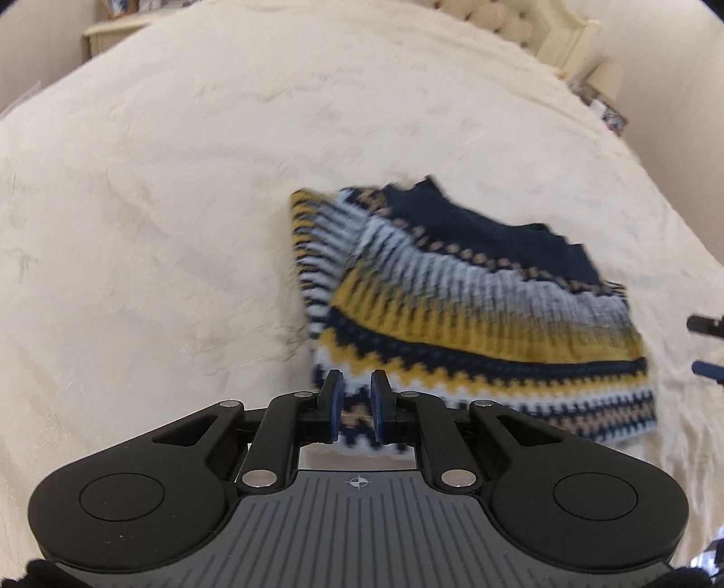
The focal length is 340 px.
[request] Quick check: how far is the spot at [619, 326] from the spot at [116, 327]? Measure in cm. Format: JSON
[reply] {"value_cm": 49.8}
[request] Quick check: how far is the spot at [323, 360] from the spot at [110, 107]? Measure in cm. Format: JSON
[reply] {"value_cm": 44.6}
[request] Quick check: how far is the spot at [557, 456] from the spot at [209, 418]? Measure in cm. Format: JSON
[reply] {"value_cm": 8.9}
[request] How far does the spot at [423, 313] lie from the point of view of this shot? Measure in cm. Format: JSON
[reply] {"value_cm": 25.1}
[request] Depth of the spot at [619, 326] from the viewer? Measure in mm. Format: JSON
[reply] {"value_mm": 312}
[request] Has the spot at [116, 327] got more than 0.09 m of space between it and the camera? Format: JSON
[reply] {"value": true}
